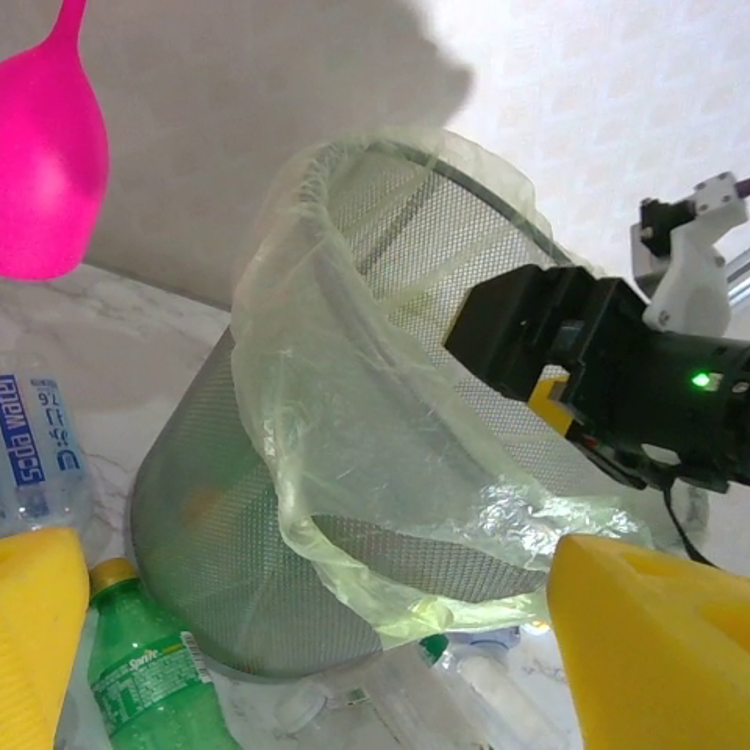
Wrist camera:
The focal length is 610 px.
Say whether the arm needs to shift left or right to align with the blue-labelled bottle at (17, 453). Answer in a sentence. From the hand's current position, the blue-labelled bottle at (17, 453) is to the left.
How would the gripper need to translate, in its own coordinates, for its tips to touch the green Sprite bottle at (150, 672)? Answer in a sentence. The fingertips will meet the green Sprite bottle at (150, 672) after a gripper-frame move of 9.1 cm to the left, 23.0 cm down and 13.6 cm forward.
What lateral offset separates the bin at (221, 516) from the gripper's fingertips? Answer in a sentence. The left/right displacement of the bin at (221, 516) relative to the tool tip is 5.2 cm to the left.
